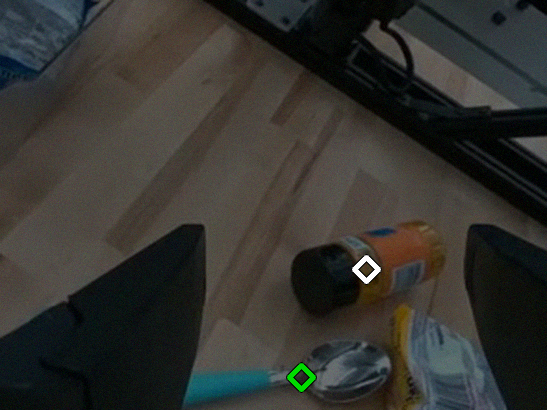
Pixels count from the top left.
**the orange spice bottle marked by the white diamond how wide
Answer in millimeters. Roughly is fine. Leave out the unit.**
45

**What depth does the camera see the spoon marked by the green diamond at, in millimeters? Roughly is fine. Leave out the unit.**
367

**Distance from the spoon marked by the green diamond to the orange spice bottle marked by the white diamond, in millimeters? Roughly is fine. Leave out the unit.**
78

